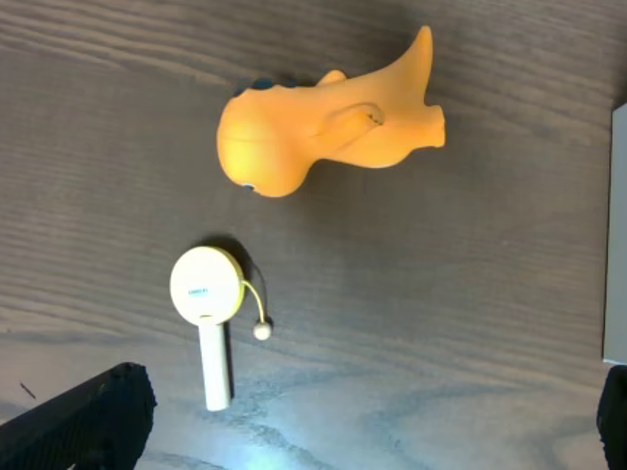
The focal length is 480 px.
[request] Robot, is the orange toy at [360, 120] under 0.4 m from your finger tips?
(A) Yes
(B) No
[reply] (A) Yes
